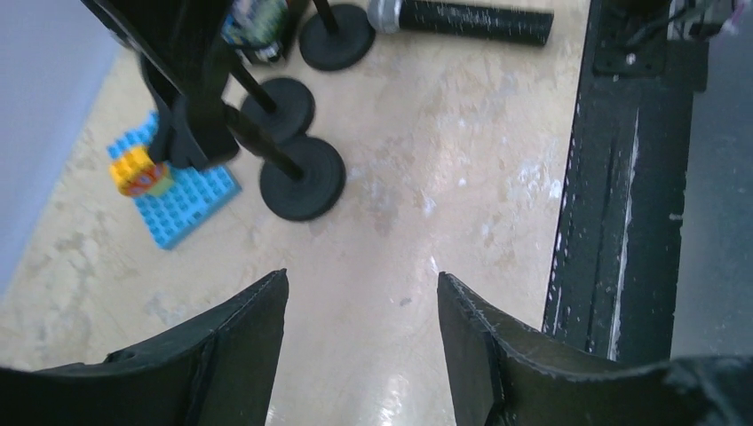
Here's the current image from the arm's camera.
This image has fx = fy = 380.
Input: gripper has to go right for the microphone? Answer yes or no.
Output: yes
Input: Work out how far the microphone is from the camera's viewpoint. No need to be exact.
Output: Estimated at 449 mm.
